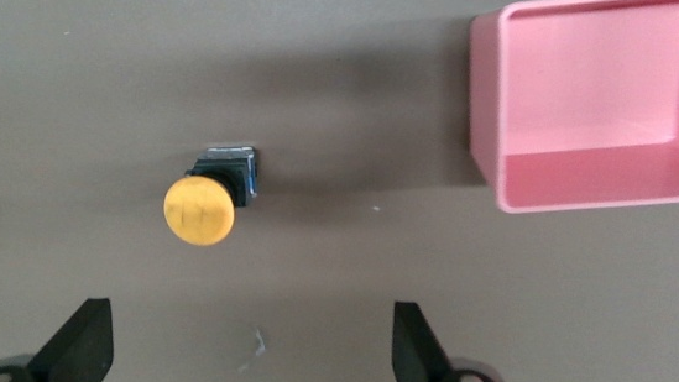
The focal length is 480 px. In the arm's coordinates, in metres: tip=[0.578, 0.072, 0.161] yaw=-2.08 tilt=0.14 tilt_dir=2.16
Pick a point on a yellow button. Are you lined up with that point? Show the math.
Yellow button: at (198, 210)
Where the gripper would land: (286, 169)
Error right in the picture ≈ -0.041 m
Error up in the picture ≈ 0.002 m
Picture right, in the arm's axes = (cos(yaw), sin(yaw)) = (cos(-2.08), sin(-2.08)) = (-0.487, -0.873)
Picture up, in the arm's axes = (-sin(yaw), cos(yaw)) = (0.873, -0.487)
Move = error right * picture right + error up * picture up = -0.041 * (-0.487, -0.873) + 0.002 * (0.873, -0.487) = (0.022, 0.035) m
New position = tip + move = (0.578, 0.072) + (0.022, 0.035) = (0.600, 0.107) m
Length of the move = sqrt(0.022^2 + 0.035^2) = 0.041 m
Lined up (within 0.02 m)? 0.041 >= 0.02, so no
